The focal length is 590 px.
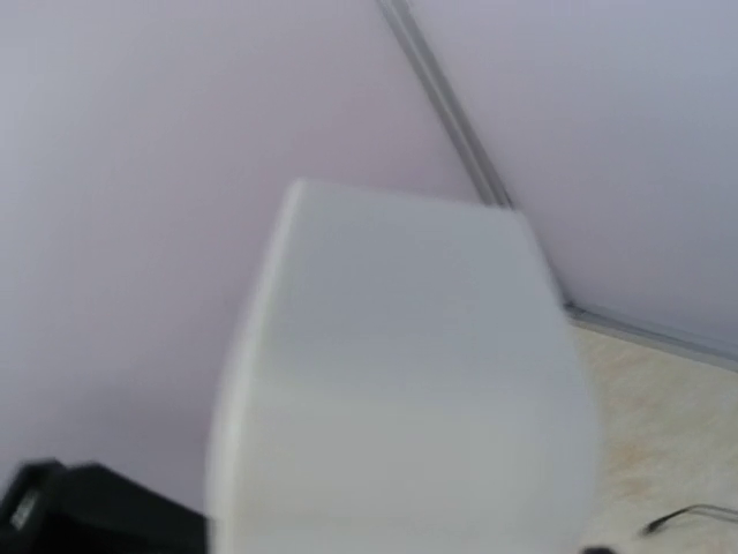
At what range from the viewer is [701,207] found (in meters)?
0.566

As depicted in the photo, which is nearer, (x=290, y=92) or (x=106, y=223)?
(x=106, y=223)

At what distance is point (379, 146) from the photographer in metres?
0.798

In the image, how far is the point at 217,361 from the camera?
2.429 feet

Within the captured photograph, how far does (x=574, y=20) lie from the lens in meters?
0.562

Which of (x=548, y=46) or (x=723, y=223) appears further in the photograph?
(x=548, y=46)

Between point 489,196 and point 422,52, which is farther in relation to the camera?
point 489,196

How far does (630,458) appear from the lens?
577 millimetres

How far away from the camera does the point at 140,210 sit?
0.679 meters

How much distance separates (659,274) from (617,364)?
0.126 metres

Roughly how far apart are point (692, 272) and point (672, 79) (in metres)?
0.242

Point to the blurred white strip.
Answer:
[404,369]

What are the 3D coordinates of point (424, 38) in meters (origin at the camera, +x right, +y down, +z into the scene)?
(0.087, -0.337, 0.796)

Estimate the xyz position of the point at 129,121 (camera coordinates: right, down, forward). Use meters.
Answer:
(-0.278, -0.185, 0.661)

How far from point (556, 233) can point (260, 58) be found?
1.571 feet

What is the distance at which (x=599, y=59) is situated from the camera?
567 millimetres

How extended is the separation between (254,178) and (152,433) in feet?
1.151

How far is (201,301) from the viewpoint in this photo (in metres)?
0.723
